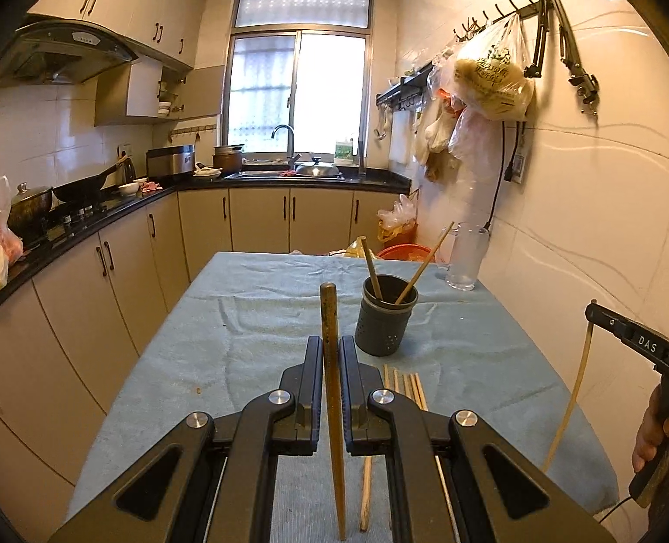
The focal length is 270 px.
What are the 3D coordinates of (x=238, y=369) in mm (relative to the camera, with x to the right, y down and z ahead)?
(-134, 137, 342)

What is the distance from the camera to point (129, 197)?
1102mm

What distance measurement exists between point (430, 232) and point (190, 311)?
3.704ft

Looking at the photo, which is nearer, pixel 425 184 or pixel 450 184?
pixel 450 184

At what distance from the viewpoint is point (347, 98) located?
1.817 metres

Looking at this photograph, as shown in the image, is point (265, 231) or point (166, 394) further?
point (265, 231)

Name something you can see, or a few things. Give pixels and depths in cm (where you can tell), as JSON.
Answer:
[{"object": "dark grey holder cup", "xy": [386, 318], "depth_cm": 36.0}, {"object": "frosted glass mug", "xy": [466, 257]}, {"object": "table", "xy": [246, 324], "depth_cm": 43.0}, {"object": "wooden chopstick", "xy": [333, 377]}]

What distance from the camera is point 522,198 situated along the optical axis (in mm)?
605

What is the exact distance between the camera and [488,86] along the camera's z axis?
1.570 ft

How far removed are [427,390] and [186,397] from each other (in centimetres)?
32.5

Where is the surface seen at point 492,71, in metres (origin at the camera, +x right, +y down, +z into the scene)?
(0.395, -0.501, 0.441)

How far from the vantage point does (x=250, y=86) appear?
173.0 cm

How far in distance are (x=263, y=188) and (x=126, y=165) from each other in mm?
994

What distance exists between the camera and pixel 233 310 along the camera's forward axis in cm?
46.3

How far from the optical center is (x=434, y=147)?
3.156 ft

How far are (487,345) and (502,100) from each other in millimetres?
601

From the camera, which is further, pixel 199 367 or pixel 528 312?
pixel 528 312

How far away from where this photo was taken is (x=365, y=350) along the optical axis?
40.0 cm
